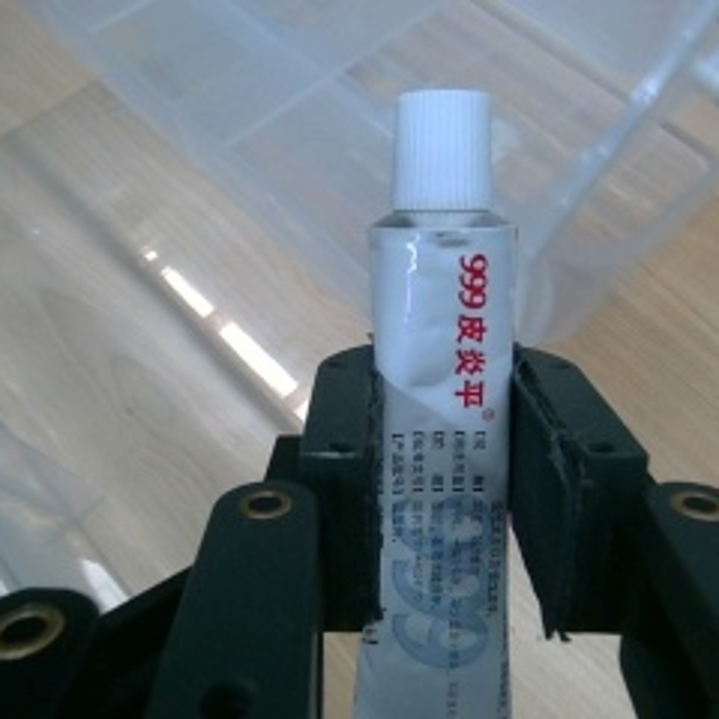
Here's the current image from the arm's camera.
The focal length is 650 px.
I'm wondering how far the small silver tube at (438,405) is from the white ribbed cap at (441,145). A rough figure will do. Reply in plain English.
Straight line: 37 mm.

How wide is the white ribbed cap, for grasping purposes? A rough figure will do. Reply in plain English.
Roughly 14 mm.

